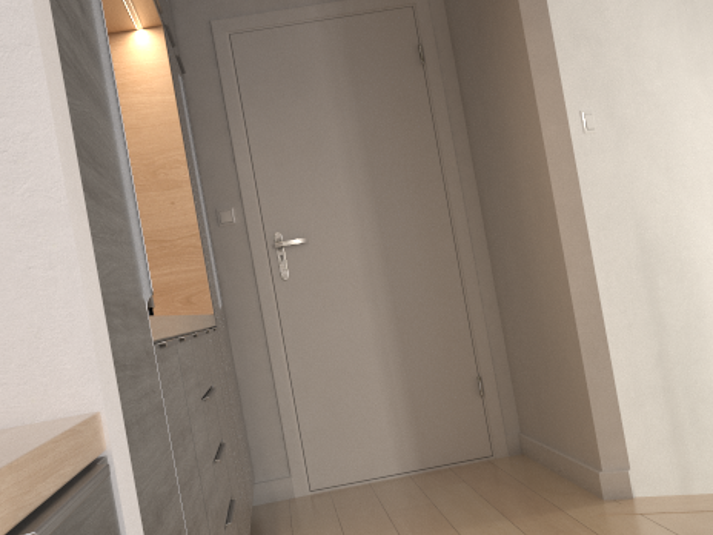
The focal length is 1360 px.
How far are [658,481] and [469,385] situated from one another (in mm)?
1562

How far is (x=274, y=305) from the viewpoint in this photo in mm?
6026

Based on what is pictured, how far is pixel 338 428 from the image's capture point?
6032 mm

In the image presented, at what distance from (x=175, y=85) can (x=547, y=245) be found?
4.81 ft

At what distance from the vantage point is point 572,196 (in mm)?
4538

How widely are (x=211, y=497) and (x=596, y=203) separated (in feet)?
6.96

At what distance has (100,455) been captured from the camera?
4.74ft

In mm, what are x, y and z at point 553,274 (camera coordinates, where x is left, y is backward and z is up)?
(-700, -4797, -25)

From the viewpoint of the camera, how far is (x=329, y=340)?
6041mm

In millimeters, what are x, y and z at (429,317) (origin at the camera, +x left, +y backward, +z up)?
(-327, -6073, -223)

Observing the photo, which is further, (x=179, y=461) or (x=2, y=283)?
(x=179, y=461)

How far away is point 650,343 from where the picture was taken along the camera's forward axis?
4714 millimetres

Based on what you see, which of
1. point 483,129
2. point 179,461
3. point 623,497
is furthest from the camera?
point 483,129

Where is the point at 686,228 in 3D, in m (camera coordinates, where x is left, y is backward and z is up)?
(-1.23, -5.03, 0.15)

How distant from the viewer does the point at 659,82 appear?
504 centimetres

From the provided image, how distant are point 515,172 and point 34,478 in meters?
4.26

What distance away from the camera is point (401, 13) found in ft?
20.0

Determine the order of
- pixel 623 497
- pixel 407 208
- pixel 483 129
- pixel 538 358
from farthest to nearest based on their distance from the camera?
pixel 407 208
pixel 483 129
pixel 538 358
pixel 623 497

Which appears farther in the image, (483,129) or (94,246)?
(483,129)

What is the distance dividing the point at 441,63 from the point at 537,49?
1.57 meters

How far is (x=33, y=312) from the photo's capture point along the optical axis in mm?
1444

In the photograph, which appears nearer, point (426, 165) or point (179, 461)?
point (179, 461)

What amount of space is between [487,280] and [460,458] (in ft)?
2.64
